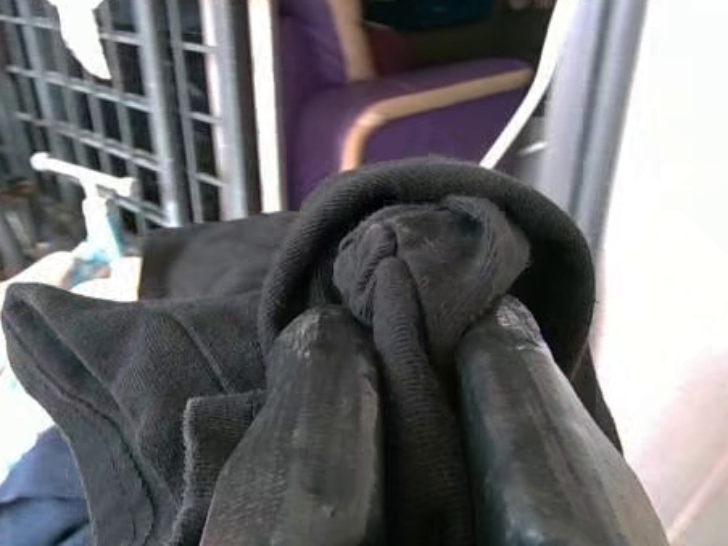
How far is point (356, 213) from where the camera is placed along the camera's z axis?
98 millimetres

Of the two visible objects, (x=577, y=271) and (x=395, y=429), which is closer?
(x=395, y=429)

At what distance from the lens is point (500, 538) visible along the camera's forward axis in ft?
0.19

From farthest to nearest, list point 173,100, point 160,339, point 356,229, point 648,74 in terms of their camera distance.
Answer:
point 173,100
point 648,74
point 160,339
point 356,229

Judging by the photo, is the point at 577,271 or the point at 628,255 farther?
the point at 628,255

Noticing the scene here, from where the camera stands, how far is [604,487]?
59mm

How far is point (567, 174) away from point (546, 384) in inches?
31.22

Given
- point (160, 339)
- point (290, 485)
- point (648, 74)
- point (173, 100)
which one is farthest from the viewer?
point (173, 100)

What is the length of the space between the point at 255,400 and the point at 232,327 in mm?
32

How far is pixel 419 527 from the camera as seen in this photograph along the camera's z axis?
2.59 inches

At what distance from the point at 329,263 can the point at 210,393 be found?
41 millimetres

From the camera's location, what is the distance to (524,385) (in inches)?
2.66

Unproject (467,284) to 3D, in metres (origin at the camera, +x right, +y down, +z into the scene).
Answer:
(0.013, 0.001, 0.082)

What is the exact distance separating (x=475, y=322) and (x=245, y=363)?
0.187 feet

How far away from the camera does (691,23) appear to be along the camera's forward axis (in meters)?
0.72

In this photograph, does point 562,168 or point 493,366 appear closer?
point 493,366

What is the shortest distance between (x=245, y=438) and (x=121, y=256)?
145.9 centimetres

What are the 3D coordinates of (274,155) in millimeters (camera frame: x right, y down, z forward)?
(-181, -238, 1350)

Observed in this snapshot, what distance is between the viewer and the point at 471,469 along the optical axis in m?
0.07

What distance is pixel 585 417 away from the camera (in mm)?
67

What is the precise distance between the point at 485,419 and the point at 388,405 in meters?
0.01

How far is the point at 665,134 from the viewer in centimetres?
77.5

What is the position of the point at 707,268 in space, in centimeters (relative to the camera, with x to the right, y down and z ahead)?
(40.6, -0.6, 79.3)
